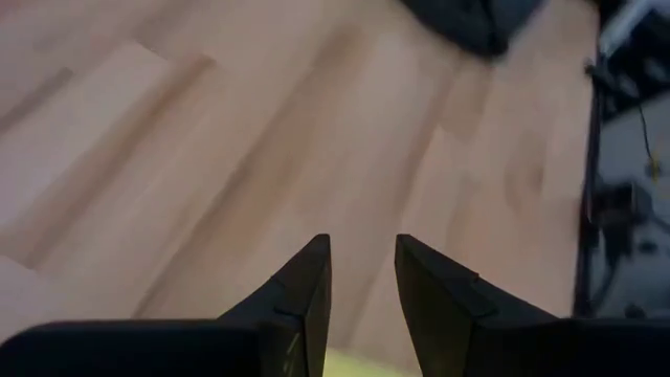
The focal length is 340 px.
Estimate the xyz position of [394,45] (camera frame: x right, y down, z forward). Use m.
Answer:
(0.062, -0.162, 0.374)

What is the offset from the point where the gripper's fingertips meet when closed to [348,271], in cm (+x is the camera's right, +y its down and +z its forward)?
(-0.2, 4.5, 15.9)

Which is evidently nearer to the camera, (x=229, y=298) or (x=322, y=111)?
(x=229, y=298)

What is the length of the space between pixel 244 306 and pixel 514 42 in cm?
52.2

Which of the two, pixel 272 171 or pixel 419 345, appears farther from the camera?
pixel 272 171

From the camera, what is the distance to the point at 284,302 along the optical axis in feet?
0.208

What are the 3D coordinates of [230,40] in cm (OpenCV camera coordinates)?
(-9.7, -13.6, 30.4)

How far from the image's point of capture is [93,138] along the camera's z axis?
0.780 ft

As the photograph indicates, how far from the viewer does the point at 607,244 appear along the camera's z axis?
34.4 centimetres

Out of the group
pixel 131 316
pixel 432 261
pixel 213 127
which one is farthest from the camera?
pixel 213 127

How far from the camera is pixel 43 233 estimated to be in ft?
0.688

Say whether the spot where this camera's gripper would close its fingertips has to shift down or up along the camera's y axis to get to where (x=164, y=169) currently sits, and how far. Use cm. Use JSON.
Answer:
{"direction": "up", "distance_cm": 3.5}

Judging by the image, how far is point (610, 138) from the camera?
440 mm

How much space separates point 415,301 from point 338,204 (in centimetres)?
20.3

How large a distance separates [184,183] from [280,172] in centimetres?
7.2

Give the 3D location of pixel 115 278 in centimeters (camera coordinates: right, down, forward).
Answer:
(-14.2, 5.5, 21.5)

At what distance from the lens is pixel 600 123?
451 mm

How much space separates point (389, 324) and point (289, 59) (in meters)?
0.251

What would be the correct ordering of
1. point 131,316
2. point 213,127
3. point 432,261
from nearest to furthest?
point 432,261 → point 131,316 → point 213,127

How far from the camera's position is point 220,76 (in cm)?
28.8

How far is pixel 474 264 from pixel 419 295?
10.12 inches

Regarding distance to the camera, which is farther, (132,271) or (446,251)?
(446,251)

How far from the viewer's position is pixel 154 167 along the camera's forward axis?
0.806 ft

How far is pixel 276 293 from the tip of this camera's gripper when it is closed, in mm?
48

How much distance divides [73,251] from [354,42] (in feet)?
0.996

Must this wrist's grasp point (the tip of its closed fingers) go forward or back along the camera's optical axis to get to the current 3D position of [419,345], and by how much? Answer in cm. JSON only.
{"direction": "back", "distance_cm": 2.6}

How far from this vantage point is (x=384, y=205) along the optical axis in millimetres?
301
